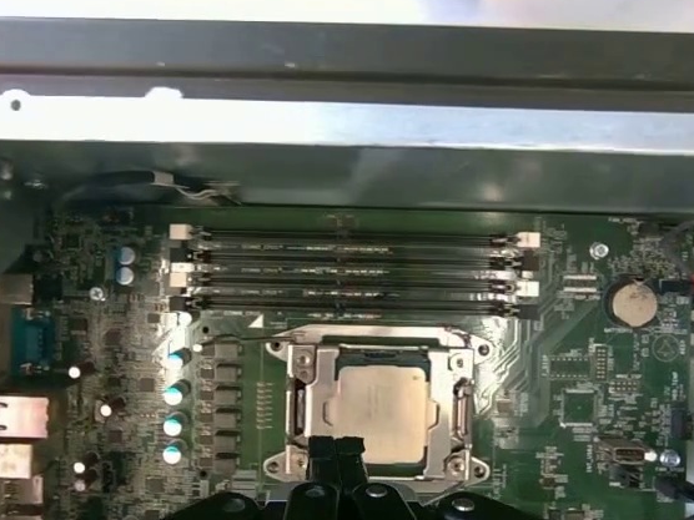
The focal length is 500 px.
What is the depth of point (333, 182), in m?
0.180
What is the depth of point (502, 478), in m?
0.225
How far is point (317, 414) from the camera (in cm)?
21.8
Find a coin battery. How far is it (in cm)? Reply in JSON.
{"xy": [628, 302], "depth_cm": 21.9}
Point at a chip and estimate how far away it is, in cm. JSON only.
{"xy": [380, 403], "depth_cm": 21.7}
